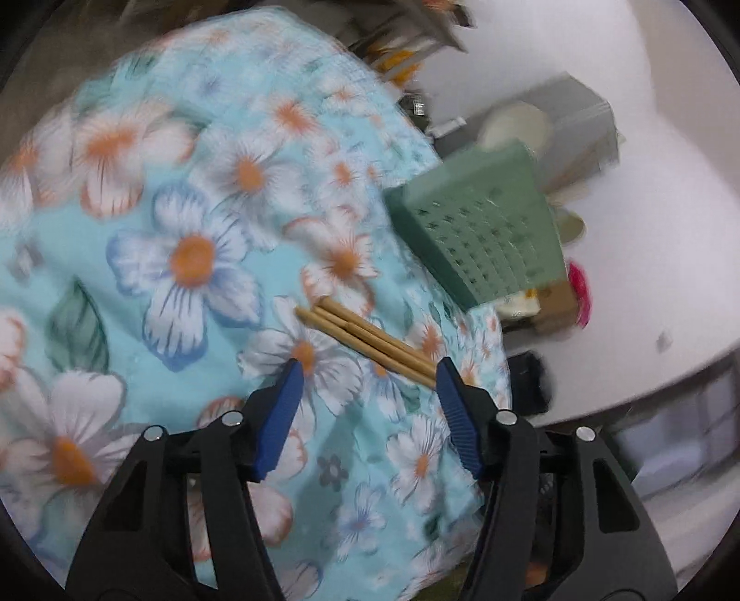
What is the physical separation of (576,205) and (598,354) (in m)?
1.177

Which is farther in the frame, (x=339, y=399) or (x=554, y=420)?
(x=554, y=420)

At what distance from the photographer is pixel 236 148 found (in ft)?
0.355

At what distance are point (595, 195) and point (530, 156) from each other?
232.0 cm

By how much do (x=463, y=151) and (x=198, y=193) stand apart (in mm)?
224

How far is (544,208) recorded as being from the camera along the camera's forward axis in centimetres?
21.3

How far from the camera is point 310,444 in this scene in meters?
0.110

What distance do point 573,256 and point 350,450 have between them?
2.134m

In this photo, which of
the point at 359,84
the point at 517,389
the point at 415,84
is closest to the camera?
the point at 359,84

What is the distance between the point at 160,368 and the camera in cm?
7.2

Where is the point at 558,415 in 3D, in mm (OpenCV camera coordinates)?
(1143, 741, 1349)

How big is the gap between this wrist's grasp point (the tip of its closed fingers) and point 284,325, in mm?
45

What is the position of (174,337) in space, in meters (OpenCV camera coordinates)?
(-0.066, 0.014, 0.078)

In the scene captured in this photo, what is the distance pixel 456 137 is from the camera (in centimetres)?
189.9

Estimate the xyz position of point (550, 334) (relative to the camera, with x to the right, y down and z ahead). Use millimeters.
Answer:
(1140, 251, 1555)

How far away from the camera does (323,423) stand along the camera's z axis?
120 millimetres

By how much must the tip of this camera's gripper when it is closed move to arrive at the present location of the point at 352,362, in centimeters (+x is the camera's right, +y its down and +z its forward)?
(-1.0, 0.1, 1.8)

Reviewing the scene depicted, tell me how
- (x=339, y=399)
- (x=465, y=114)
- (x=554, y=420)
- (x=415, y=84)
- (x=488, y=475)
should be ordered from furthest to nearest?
(x=465, y=114) > (x=415, y=84) > (x=554, y=420) > (x=339, y=399) > (x=488, y=475)

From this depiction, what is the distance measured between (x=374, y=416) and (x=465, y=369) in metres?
0.172

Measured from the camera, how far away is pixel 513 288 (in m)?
0.307

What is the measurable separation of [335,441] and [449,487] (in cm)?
14.1

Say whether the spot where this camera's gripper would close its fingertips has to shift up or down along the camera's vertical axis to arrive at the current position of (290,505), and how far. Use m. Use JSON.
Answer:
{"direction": "down", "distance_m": 0.052}

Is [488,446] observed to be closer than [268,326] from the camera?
Yes

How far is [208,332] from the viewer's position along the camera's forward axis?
0.293 feet

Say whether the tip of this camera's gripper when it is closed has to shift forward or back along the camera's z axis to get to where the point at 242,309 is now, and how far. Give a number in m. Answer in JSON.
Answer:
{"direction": "back", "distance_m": 0.027}

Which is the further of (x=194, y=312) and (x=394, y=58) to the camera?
(x=394, y=58)

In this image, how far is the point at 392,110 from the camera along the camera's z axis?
0.347 m
